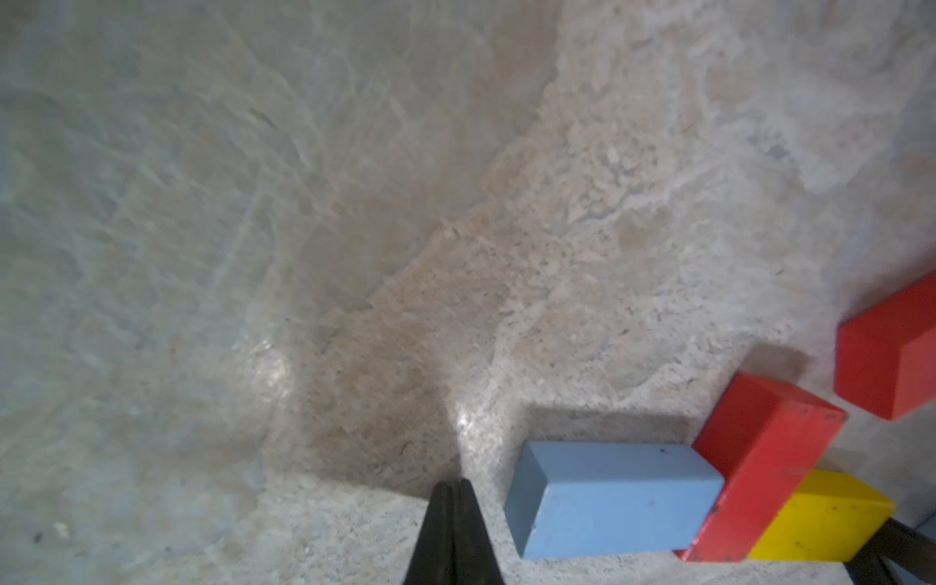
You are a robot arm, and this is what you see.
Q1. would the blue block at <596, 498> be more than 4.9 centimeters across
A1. no

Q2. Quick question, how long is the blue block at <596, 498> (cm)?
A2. roughly 6.4 centimeters

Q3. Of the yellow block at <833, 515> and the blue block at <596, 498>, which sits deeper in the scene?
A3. the yellow block

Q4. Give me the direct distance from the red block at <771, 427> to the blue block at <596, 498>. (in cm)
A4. roughly 5.5 centimeters

